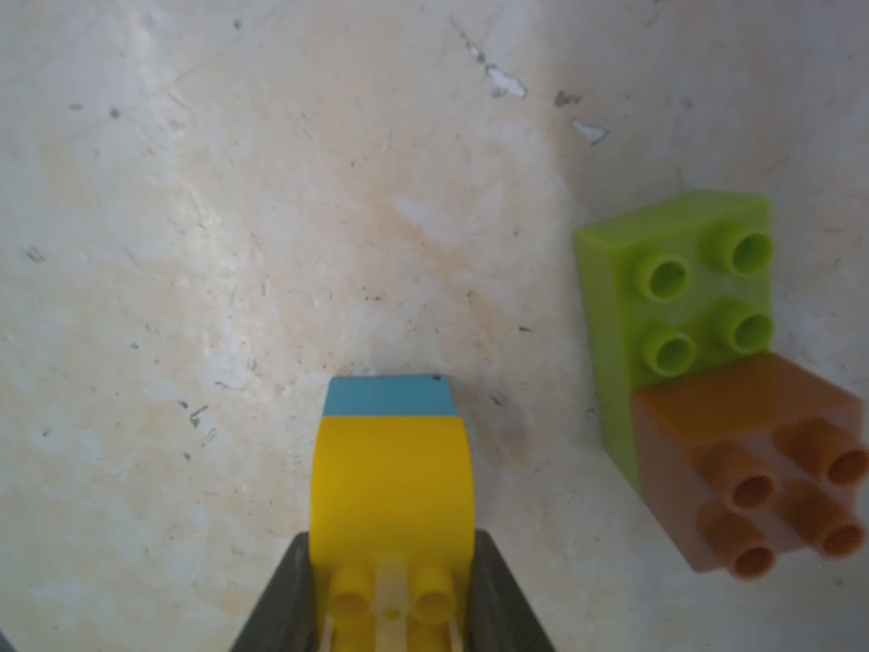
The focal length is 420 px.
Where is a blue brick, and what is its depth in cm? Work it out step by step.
Pixel: (389, 397)
Endpoints: (326, 396), (451, 395)
Apparent span = √((451 − 326)² + (396 − 395)²) = 125 px
True span ≈ 3.0 cm
Depth = focal length × true span / apparent span = 420 × 3.0 / 125 = 10.1 cm
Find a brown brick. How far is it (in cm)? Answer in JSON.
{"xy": [759, 463], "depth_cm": 7.5}
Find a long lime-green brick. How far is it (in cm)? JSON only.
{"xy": [672, 270], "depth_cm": 8.4}
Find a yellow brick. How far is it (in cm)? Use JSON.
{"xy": [391, 482], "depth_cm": 7.9}
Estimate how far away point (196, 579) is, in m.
0.132
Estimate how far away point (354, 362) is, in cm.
10.9
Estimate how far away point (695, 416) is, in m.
0.081
